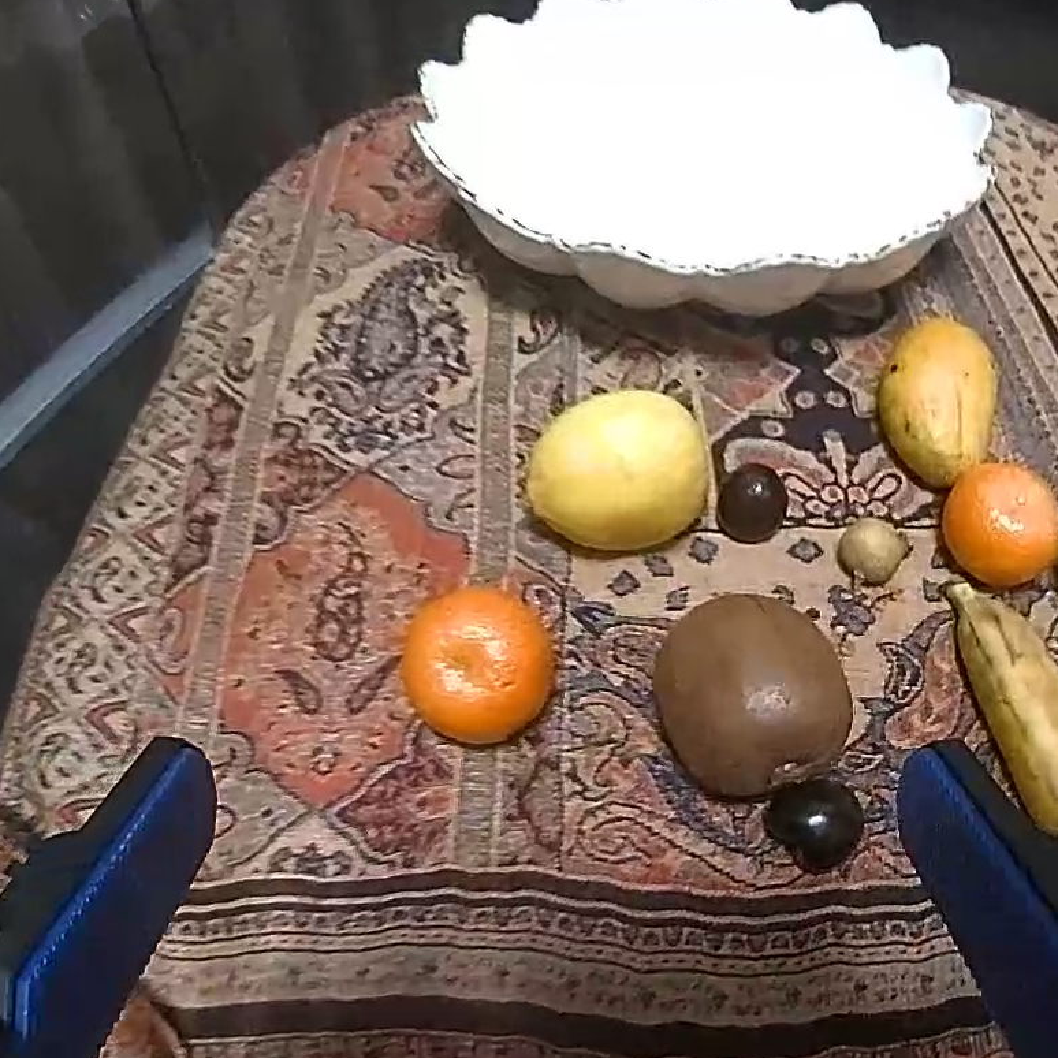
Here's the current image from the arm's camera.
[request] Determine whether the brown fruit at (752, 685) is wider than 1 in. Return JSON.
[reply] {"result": true}
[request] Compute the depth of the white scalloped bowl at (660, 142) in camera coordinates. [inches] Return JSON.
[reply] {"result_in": 17.3}
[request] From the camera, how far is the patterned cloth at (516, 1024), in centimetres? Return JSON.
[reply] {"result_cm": 21.3}
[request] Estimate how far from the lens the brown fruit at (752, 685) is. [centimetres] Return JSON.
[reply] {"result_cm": 22.7}
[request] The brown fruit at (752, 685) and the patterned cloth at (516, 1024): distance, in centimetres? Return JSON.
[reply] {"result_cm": 12.2}
